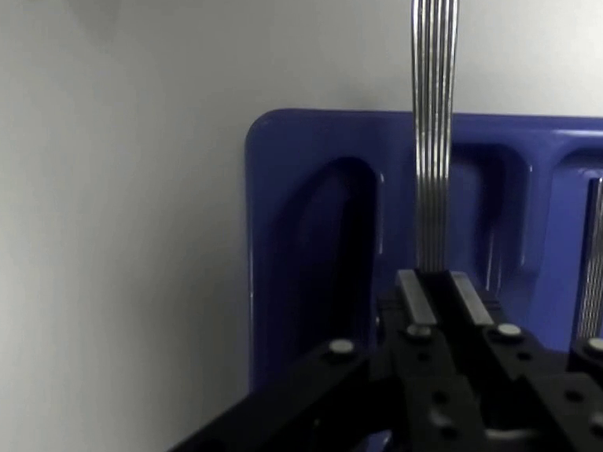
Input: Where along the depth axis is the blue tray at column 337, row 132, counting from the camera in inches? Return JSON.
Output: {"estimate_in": 10.3}
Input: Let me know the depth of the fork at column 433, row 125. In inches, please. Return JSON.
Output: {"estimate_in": 6.4}
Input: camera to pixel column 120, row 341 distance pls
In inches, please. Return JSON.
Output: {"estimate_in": 14.2}
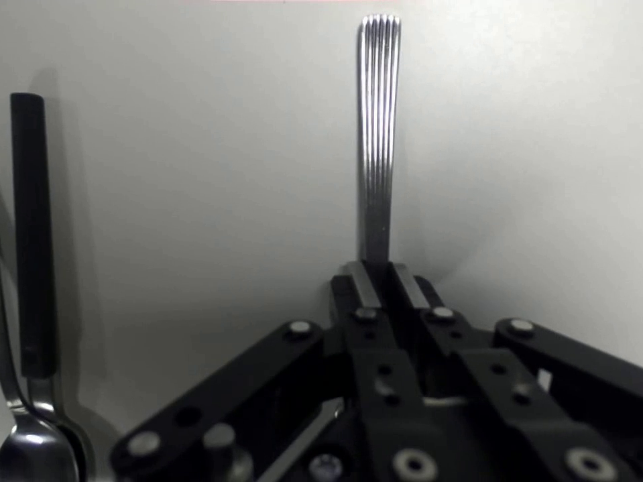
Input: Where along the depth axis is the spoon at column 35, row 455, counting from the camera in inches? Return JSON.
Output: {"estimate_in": 7.1}
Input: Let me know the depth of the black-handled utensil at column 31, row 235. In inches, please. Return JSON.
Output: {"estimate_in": 6.8}
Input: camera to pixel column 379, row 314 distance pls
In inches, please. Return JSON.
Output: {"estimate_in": 5.0}
